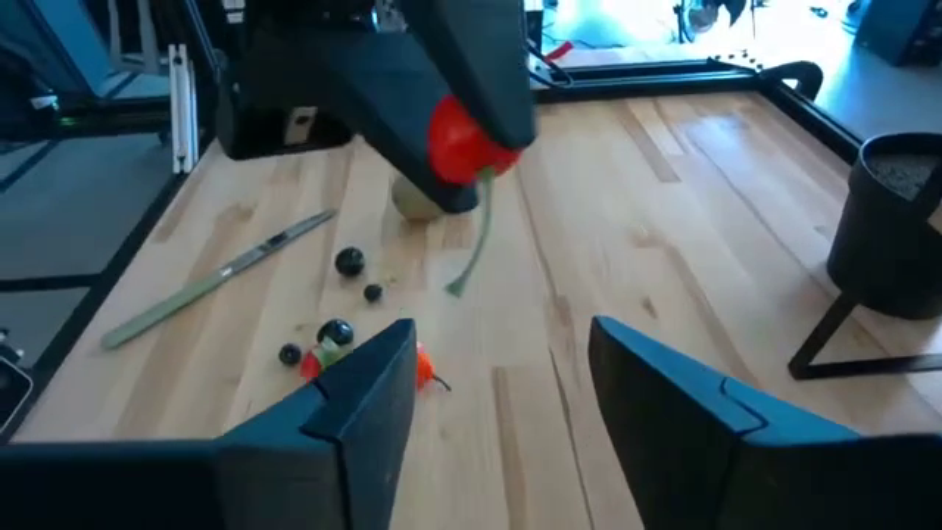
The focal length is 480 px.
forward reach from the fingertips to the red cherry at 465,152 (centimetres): 2
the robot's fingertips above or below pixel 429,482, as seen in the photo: above
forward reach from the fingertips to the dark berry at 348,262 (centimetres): 28
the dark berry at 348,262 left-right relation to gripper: left
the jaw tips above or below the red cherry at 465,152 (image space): below
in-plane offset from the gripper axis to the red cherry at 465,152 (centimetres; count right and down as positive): -1, -4
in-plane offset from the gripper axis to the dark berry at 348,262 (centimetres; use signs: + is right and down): -11, 9
